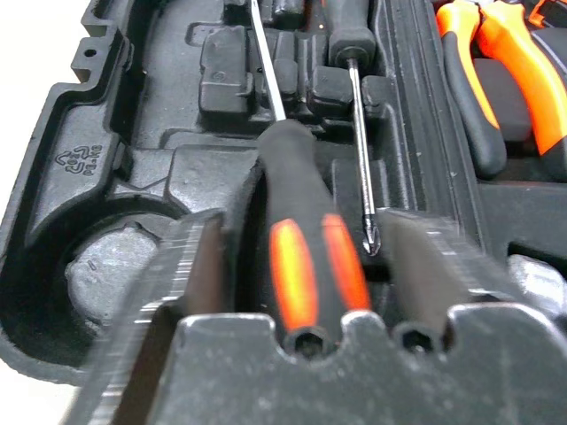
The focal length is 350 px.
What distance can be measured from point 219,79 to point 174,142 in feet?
0.112

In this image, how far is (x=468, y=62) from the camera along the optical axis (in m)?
0.158

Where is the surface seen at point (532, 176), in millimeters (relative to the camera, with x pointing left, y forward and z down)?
(-108, 147, -15)

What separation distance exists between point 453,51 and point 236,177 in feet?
0.388

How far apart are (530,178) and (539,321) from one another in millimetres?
115

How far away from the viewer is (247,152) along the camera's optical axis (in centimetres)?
13.6

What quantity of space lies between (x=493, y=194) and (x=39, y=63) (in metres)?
0.231

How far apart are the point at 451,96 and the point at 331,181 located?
0.065 metres

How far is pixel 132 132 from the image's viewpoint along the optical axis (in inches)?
6.20

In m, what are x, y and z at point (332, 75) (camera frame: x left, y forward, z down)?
(-0.025, 0.158, -0.061)

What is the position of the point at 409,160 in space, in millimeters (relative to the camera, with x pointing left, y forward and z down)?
(-52, 137, -20)

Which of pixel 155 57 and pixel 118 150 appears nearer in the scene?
pixel 118 150

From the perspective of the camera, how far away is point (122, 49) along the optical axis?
0.527ft

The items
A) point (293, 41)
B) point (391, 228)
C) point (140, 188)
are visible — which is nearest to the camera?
point (391, 228)

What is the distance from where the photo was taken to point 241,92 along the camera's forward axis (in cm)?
15.3

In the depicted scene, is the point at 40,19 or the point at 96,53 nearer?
the point at 96,53

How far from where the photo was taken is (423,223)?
0.087 m

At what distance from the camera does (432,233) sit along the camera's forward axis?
0.081 meters

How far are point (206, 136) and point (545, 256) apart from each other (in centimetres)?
14.1

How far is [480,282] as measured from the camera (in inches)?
2.53

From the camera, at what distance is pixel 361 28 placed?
0.166 meters

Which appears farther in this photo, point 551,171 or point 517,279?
point 551,171

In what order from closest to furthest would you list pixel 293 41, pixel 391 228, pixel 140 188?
pixel 391 228, pixel 140 188, pixel 293 41
